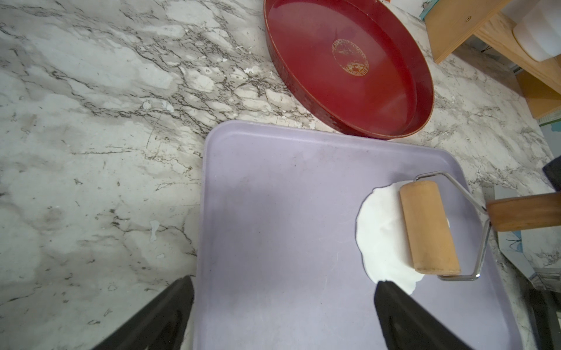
the fingertips are the origin. camera axes are x right, y down, z forward. where is the wooden roller, in centimeters?
[15.8, -0.1, 11.9]

